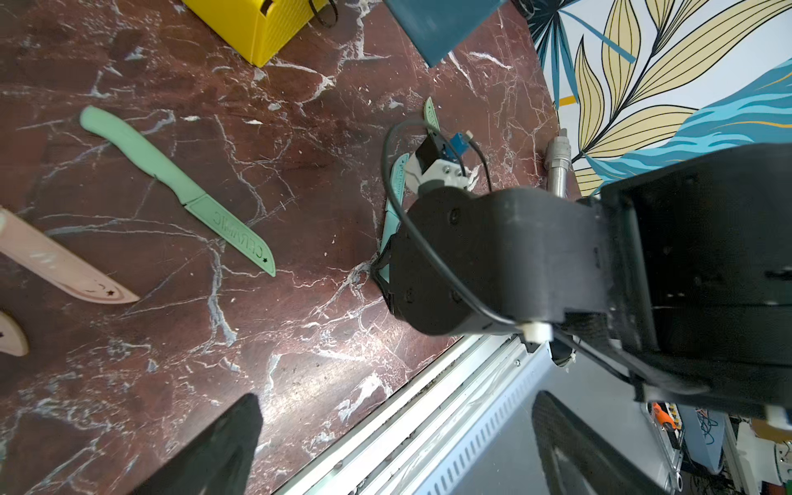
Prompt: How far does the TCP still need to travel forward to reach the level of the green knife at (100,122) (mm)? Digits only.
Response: 156

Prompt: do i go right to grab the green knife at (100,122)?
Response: Nope

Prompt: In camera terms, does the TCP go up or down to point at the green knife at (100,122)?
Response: up

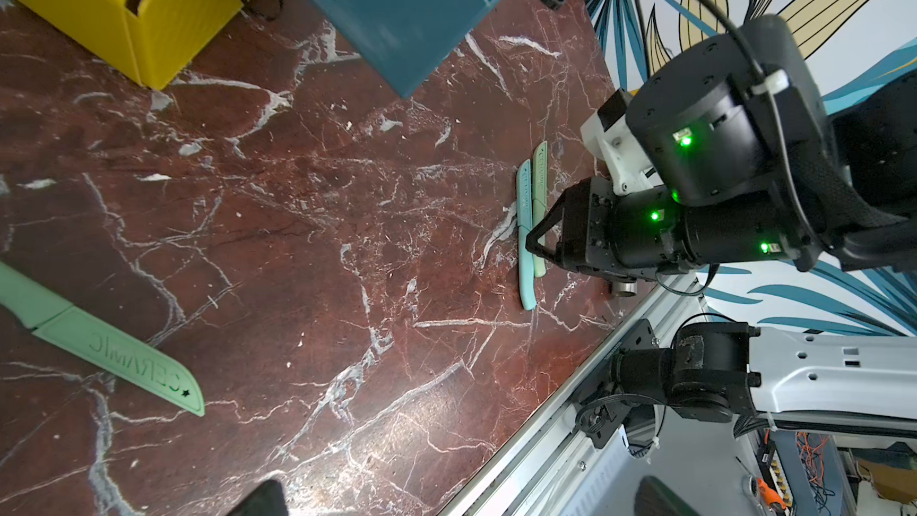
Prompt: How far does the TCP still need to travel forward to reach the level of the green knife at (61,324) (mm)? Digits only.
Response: 96

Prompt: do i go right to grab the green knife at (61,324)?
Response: Nope

